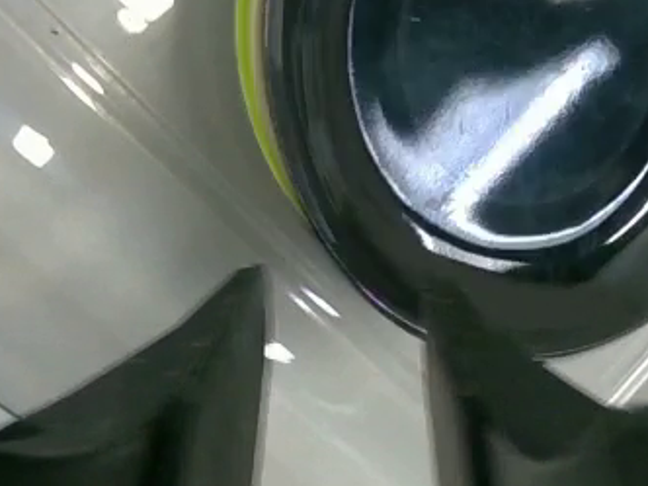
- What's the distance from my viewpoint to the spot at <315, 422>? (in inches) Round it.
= 10
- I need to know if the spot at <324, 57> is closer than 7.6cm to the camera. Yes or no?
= no
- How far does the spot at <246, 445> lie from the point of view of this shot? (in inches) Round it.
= 5
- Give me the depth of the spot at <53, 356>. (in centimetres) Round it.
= 22
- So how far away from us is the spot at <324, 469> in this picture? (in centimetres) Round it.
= 26
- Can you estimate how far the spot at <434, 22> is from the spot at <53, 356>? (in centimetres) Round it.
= 14
